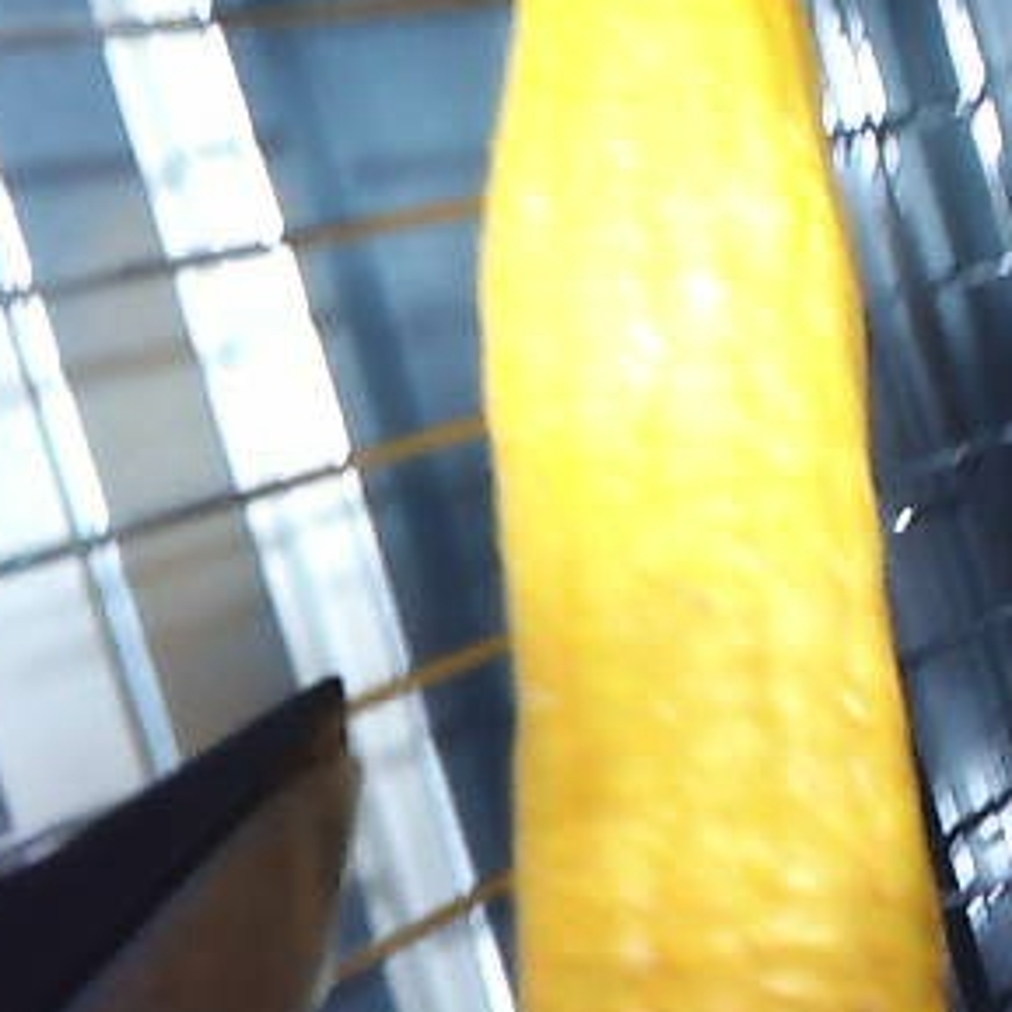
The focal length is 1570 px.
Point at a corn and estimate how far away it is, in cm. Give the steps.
Position in the image: (695, 635)
Opposite edges: (504, 577), (879, 528)
Size in the image = sqrt((879 - 504)**2 + (577 - 528)**2) = 378 px
Physical size ~ 3.3 cm
Depth = focal length * physical size / size in the image = 1570 * 3.3 / 378 = 13.7 cm
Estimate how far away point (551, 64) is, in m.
0.142
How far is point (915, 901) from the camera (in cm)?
13.1
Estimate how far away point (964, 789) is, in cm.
28.3
